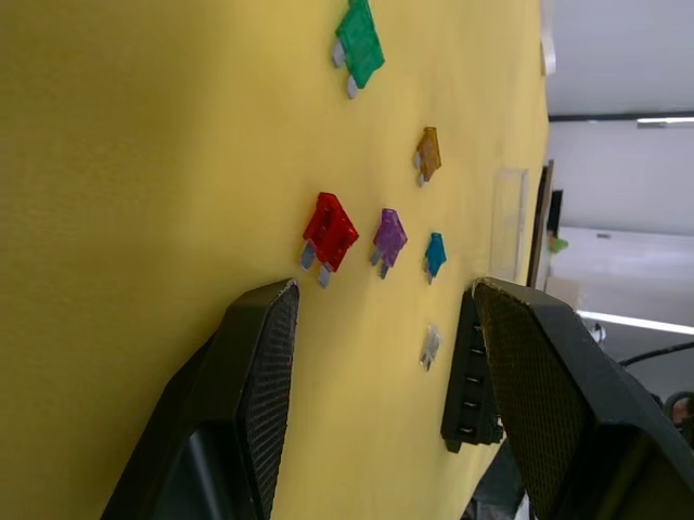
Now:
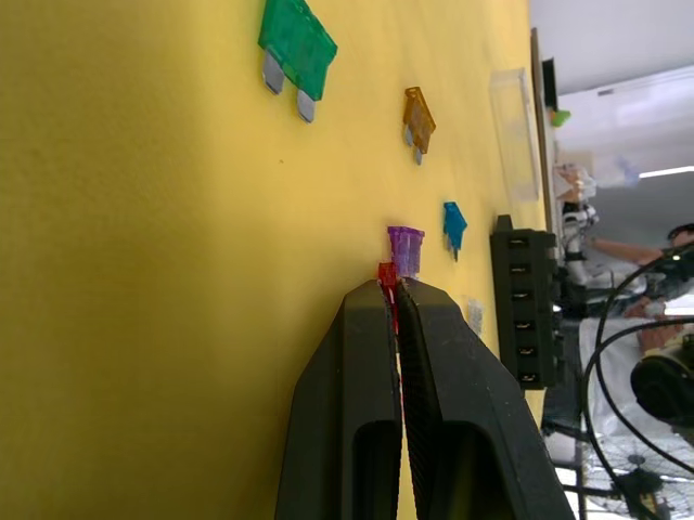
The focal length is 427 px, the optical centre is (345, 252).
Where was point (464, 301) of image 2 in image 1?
[425, 323]
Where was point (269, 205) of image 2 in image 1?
[306, 135]
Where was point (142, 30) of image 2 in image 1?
out of view
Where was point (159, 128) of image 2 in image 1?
[260, 44]
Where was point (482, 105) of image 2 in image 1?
[485, 183]
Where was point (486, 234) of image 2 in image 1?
[461, 287]
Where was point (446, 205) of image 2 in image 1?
[433, 234]
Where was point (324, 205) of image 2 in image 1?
[342, 163]
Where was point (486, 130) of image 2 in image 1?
[484, 205]
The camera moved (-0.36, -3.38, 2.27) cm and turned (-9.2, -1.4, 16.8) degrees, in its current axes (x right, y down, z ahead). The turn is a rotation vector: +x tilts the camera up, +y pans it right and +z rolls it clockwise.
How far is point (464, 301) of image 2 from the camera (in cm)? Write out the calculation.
In image 1: (425, 323)
Lens distortion: small
Corrected for the turn = (425, 323) rotated by (9.2, 1.4, -16.8) degrees = (442, 227)
Shift in y = 227 - 301 = -74 px
Pixels from centre = 227 - 252 = -25 px
Depth = (focal length * move down - pixels from centre * move ahead) / shift = (427 * (-3.38) - (-25) * 2.27) / (-74) = (-1443.26 - (-56.75)) / (-74) = -1386.51 / (-74) = 18.7 cm
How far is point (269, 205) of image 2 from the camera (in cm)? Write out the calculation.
In image 1: (306, 135)
Lens distortion: small
Corrected for the turn = (306, 135) rotated by (9.2, 1.4, -16.8) degrees = (270, 75)
Shift in y = 75 - 205 = -130 px
Pixels from centre = 75 - 252 = -177 px
Depth = (focal length * move down - pixels from centre * move ahead) / shift = (427 * (-3.38) - (-177) * 2.27) / (-130) = (-1443.26 - (-401.79)) / (-130) = -1041.47 / (-130) = 8.0 cm
